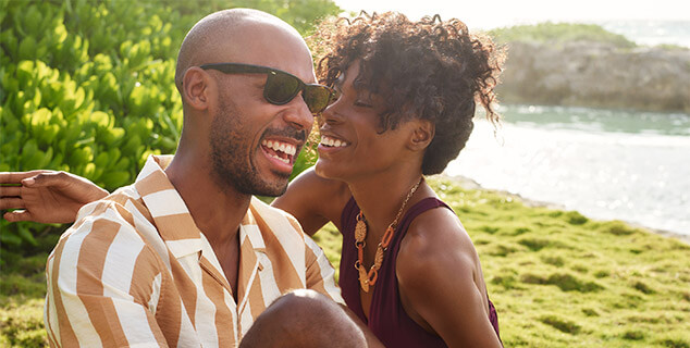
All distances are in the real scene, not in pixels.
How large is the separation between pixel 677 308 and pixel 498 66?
3.64 m

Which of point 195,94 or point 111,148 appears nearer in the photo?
point 195,94

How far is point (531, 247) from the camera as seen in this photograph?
751 centimetres

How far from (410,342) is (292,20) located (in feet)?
22.8

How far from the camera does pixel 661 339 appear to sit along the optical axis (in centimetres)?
530

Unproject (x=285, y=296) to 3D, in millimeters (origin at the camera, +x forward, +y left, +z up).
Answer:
(1713, 138, -285)

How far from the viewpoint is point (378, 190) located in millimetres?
3230

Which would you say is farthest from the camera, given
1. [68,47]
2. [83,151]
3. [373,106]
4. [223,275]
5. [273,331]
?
[68,47]

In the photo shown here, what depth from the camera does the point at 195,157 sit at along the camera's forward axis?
7.78 ft

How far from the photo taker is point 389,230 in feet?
10.4

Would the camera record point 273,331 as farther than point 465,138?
No

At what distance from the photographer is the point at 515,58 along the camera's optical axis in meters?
25.3

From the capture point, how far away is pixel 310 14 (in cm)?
1030

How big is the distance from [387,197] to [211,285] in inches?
46.6

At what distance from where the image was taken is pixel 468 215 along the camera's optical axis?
8523 mm

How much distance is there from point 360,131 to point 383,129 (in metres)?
0.10

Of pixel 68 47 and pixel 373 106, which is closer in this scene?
pixel 373 106

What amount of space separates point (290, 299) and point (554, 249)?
6.13 metres

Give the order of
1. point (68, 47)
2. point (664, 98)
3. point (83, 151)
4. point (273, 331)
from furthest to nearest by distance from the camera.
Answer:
point (664, 98) → point (68, 47) → point (83, 151) → point (273, 331)

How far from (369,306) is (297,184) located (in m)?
0.79

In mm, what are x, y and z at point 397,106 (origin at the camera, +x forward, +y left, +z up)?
(3131, -225, 290)

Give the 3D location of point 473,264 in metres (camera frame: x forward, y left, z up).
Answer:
(2.82, -0.49, -0.35)

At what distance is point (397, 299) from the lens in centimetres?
303
